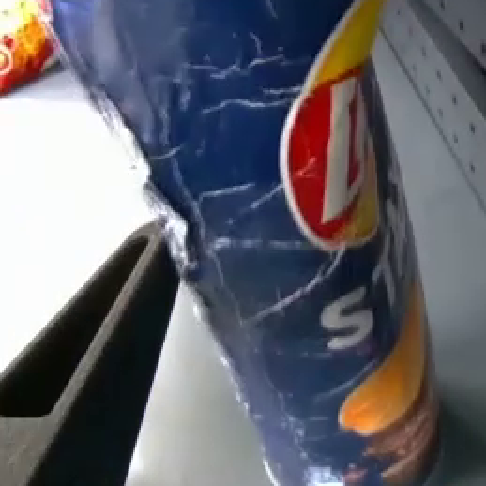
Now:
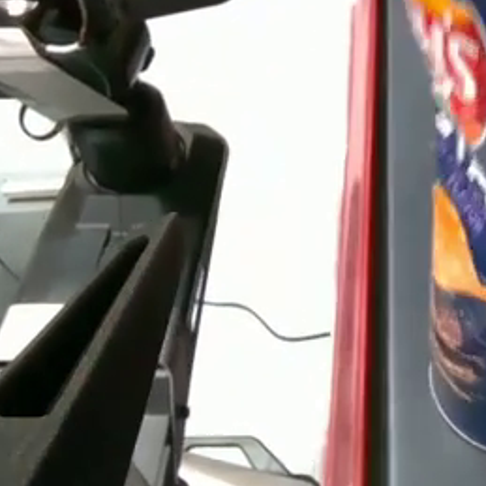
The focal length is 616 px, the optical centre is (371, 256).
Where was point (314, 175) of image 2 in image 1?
hidden
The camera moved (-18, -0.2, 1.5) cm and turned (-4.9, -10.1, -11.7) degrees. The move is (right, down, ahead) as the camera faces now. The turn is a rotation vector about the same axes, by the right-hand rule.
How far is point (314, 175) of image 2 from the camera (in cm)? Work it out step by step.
Match in image 1: hidden, so can't triangulate
Estimated depth ≈ 167.6 cm
